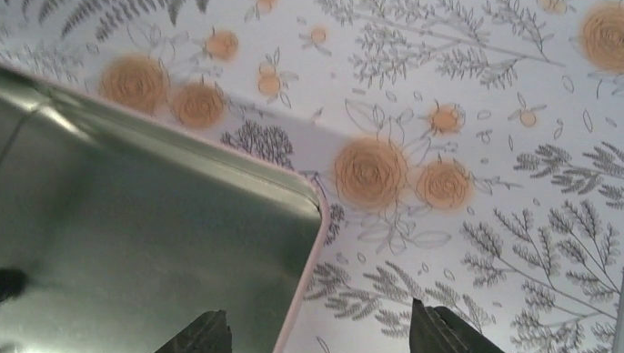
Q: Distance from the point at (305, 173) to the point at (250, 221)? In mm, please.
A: 40 millimeters
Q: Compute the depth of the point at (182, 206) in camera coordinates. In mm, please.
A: 213 millimeters
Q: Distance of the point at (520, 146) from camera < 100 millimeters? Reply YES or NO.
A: NO
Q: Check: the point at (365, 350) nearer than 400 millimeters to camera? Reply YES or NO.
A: YES
